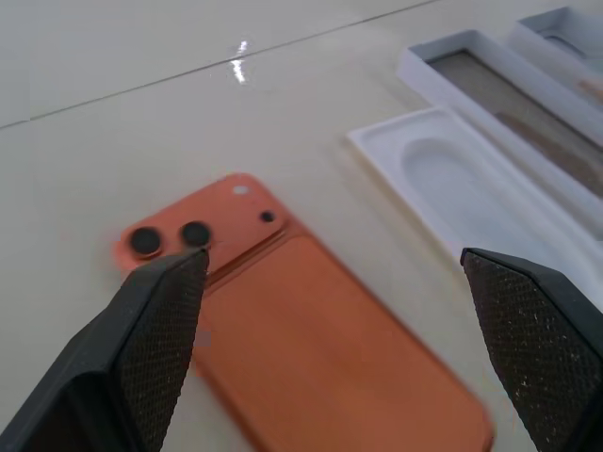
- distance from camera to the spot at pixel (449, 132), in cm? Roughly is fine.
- The camera is 25 centimetres from the spot at pixel (449, 132).
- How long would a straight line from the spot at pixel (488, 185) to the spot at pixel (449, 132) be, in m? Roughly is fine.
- Best guess: 0.05 metres.
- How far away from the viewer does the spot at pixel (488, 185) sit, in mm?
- It's 231 millimetres away.
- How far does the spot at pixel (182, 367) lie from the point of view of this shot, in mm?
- Roughly 82 millimetres.
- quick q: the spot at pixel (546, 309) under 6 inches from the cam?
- yes
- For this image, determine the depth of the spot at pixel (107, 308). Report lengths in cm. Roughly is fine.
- It's roughly 7 centimetres from the lens.
